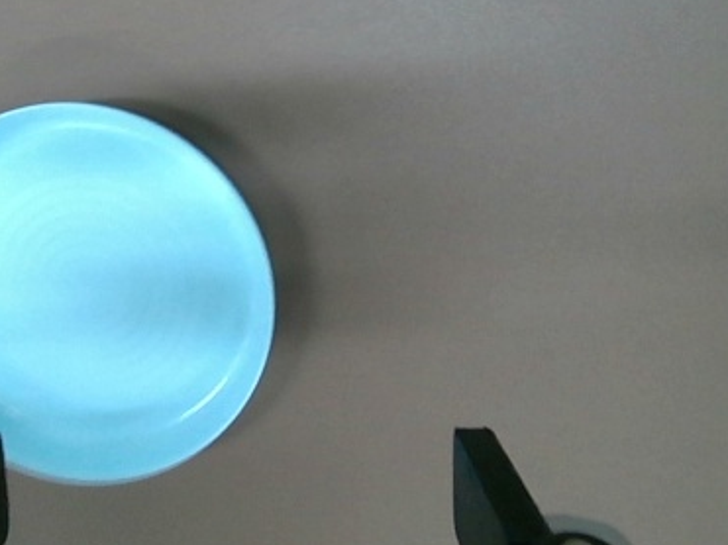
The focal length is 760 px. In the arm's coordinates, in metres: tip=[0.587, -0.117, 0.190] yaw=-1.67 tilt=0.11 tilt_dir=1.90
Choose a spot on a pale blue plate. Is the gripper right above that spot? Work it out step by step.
Pale blue plate: pixel (81, 293)
Where the gripper would land: (295, 226)
Gap right in the image ≈ -0.105 m
Gap up in the image ≈ -0.035 m
Image right, in the arm's axes = (cos(yaw), sin(yaw)) = (cos(-1.67), sin(-1.67)) = (-0.099, -0.995)
Image up, in the arm's axes = (-sin(yaw), cos(yaw)) = (0.995, -0.099)
Move = gap right * image right + gap up * image up = -0.105 * (-0.099, -0.995) + (-0.035) * (0.995, -0.099) = (-0.024, 0.108) m
New position = tip + move = (0.587, -0.117) + (-0.024, 0.108) = (0.563, -0.009) m
Length of the move = sqrt((-0.024)^2 + 0.108^2) = 0.111 m
Lined up (within 0.02 m)? 0.111 >= 0.02, so no
